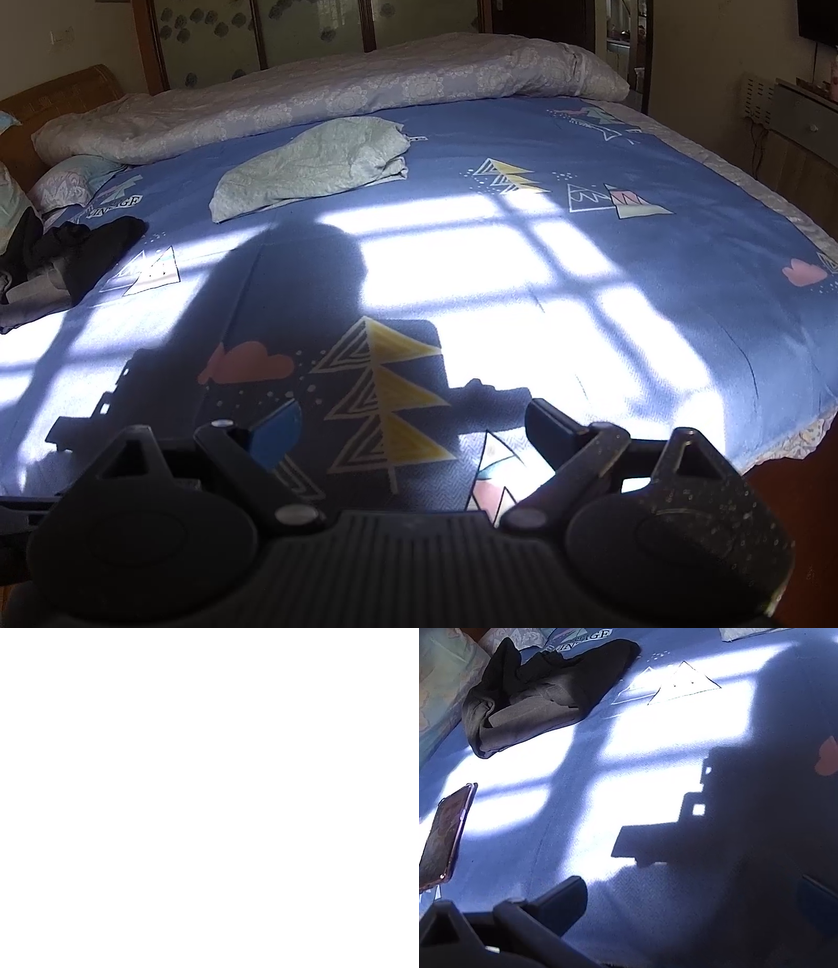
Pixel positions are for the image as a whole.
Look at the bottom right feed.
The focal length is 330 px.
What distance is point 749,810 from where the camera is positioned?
0.222 m

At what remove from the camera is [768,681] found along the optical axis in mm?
323

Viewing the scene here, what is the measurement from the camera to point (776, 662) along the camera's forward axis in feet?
1.123

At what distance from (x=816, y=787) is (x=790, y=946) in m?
0.116

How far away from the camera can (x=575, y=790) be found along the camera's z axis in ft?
1.082

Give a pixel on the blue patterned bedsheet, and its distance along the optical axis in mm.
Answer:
(670,771), 287 mm

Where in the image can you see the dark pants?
(540, 691)

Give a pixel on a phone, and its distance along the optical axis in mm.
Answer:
(444,839), 382 mm

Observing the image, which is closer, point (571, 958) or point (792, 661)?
point (571, 958)

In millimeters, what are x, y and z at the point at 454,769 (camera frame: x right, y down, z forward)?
(-314, -50, 536)

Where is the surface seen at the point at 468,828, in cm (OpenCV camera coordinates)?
(-20.1, 3.6, 38.1)

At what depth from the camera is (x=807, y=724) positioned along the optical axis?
10.02 inches

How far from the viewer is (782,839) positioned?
0.194m

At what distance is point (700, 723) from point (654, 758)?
0.059m

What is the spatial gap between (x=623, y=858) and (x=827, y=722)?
0.677ft

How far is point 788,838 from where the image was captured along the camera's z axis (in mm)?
193

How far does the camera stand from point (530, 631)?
0.887 metres

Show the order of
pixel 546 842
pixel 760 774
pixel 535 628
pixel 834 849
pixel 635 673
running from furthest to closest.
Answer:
1. pixel 535 628
2. pixel 635 673
3. pixel 546 842
4. pixel 760 774
5. pixel 834 849

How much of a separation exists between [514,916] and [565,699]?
0.381 metres

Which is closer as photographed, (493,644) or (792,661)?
(792,661)
